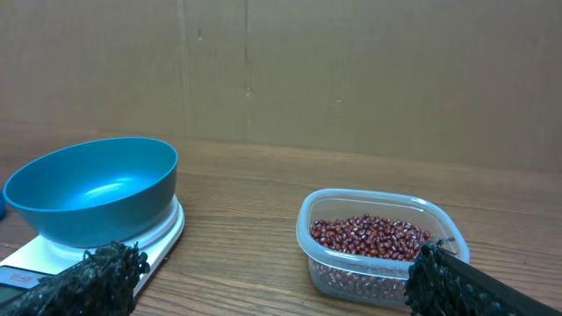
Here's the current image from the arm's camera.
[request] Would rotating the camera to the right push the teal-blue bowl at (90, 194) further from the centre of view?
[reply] yes
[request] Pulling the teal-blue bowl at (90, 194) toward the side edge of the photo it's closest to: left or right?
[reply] left
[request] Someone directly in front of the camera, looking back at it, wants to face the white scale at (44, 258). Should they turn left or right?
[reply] right
